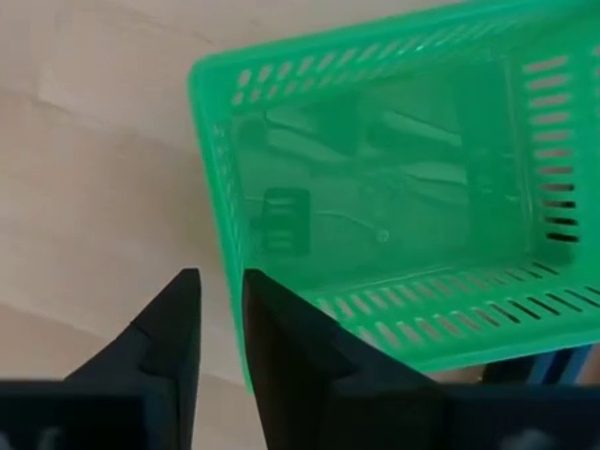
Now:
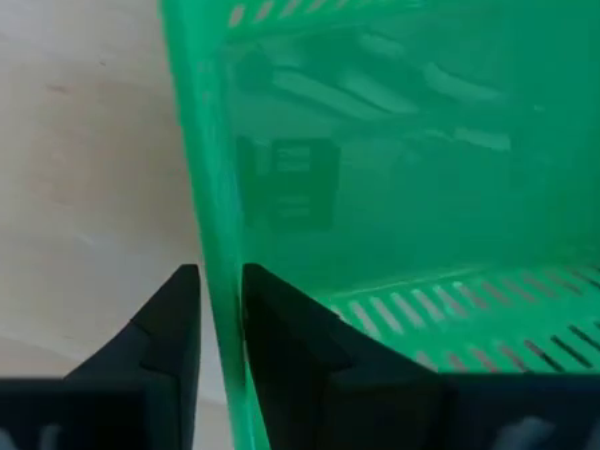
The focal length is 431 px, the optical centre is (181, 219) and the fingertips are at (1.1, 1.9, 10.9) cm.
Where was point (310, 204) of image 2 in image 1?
[291, 235]
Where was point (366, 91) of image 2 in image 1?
[338, 142]
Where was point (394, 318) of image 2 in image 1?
[367, 306]
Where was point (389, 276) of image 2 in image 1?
[361, 278]
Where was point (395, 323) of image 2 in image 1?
[368, 309]
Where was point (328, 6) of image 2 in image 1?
[300, 89]
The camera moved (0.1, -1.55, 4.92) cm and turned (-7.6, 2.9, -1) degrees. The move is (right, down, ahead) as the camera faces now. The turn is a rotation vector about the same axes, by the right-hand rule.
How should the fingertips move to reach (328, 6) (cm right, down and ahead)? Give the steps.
Same point in image 1: (300, 89)
Lens distortion: small
Corrected for the turn = (300, 89) rotated by (7.6, -2.9, 1) degrees = (285, 28)
Parallax in x = 285 - 328 = -43 px
Pixels from centre = 285 - 181 = 104 px
Depth = (focal length * move right - pixels from centre * move ahead) / parallax = (431 * 0.1 - 104 * 4.92) / (-43) = (43.1 - 511.68) / (-43) = -468.58 / (-43) = 10.9 cm
Right of the camera = (x - centre x) * depth / focal length = (328 - 181) * 10.9 / 431 = 3.7 cm
Down from the camera = (y - centre y) * depth / focal length = (6 - 219) * 10.9 / 431 = -5.4 cm
Offset = (right, down, depth) - fingertips = (3.7, -5.4, 10.9) - (1.1, 1.9, 10.9) = (2.6, -7.3, 0.0) cm
Between the fingers? no
